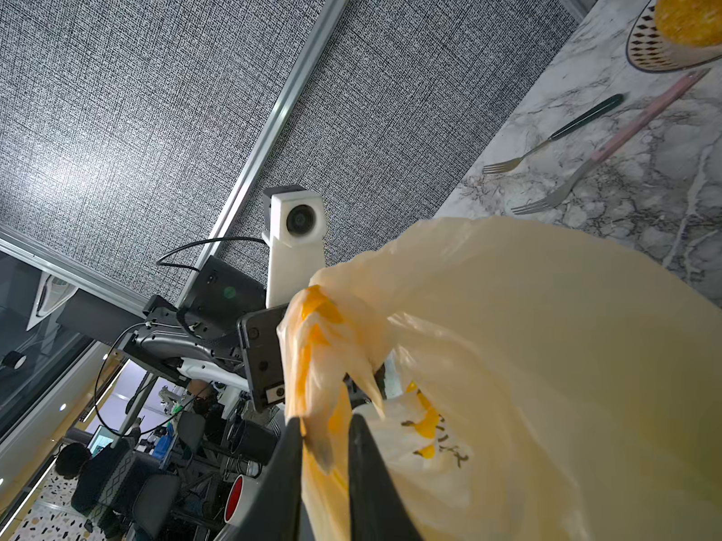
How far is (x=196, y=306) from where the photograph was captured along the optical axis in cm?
24.4

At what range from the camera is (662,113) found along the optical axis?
39.3cm

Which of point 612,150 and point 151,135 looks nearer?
point 612,150

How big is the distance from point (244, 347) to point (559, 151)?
52.8cm

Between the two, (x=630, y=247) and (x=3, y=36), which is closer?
(x=630, y=247)

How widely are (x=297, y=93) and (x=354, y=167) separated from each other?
0.189 metres

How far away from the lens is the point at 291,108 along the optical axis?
2.032 ft

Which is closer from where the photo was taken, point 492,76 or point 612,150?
point 612,150

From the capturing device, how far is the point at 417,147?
69.5 centimetres

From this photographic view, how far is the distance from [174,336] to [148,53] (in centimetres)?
52.9

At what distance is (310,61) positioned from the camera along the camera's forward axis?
1.915 ft

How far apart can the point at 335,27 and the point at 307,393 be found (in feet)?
2.248

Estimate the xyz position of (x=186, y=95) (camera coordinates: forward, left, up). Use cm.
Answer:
(57.7, 36.1, 33.6)

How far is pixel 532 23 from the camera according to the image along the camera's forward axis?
2.085ft

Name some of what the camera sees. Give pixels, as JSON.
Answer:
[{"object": "handle strip", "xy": [315, 374]}]

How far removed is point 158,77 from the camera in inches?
21.86

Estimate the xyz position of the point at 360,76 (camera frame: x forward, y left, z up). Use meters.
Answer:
(0.623, 0.004, 0.376)

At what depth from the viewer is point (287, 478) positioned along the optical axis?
0.068 meters
